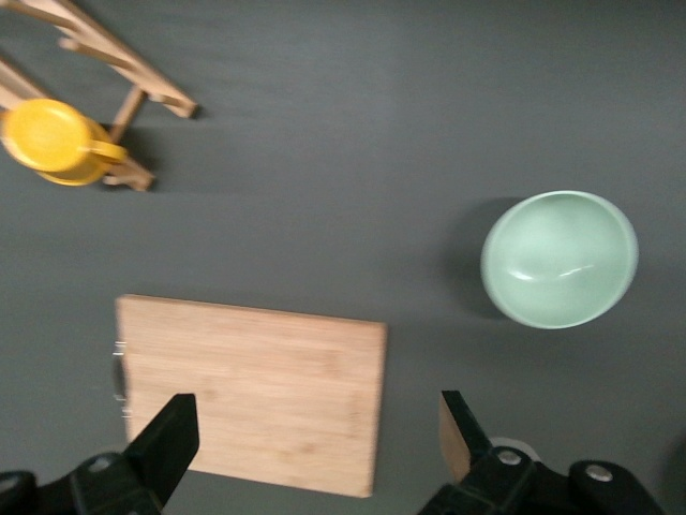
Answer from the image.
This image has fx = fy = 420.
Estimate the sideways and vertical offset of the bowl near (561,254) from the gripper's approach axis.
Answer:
23.3 cm right, then 4.6 cm up
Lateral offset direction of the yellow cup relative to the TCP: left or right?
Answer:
Left
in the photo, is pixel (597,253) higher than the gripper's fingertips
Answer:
Yes
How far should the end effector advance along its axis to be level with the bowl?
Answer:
27.0 cm
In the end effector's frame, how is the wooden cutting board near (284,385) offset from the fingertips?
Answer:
6.6 cm left, then 11.9 cm down, then 33.5 cm forward
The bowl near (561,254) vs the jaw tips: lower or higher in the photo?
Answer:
Higher
